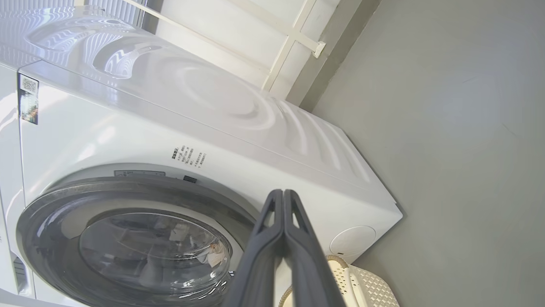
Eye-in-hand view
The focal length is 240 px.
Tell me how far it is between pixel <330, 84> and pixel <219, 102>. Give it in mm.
688
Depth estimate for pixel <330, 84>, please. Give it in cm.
102.0
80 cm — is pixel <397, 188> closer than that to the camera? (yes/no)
Yes.
